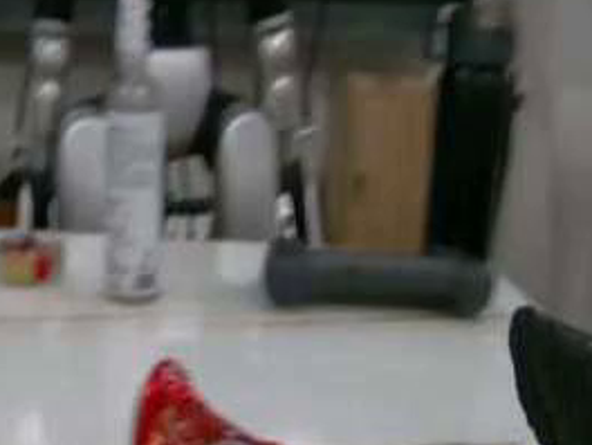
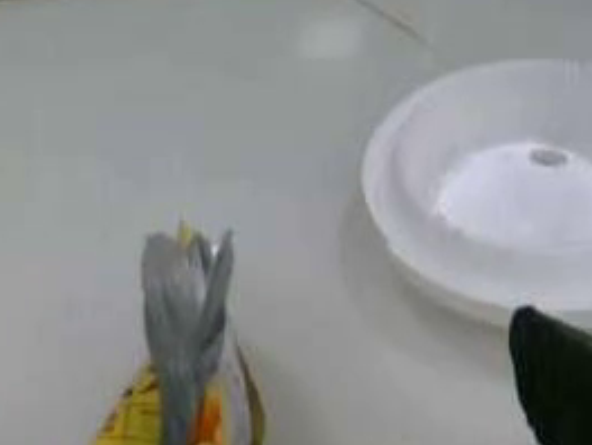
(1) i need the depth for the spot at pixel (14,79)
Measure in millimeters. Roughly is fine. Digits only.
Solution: 339
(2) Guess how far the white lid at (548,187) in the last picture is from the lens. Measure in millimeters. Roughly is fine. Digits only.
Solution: 251
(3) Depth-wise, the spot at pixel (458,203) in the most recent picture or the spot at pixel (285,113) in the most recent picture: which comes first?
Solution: spot at pixel (458,203) in the most recent picture
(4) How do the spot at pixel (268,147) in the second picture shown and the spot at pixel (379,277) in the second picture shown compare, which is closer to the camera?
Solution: spot at pixel (379,277) in the second picture shown
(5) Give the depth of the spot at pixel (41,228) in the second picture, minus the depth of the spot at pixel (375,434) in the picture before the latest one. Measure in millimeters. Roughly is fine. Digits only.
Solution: -258
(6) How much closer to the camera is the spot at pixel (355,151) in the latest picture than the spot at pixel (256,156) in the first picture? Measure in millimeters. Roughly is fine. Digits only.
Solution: 775
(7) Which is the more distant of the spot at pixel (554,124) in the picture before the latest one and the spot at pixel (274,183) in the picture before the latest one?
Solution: spot at pixel (554,124) in the picture before the latest one
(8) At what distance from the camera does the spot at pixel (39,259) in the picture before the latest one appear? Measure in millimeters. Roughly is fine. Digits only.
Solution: 696
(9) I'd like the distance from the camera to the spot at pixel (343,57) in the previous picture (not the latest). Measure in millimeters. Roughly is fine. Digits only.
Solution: 2429
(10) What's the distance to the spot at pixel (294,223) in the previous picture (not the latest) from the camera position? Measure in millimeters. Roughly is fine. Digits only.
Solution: 1099
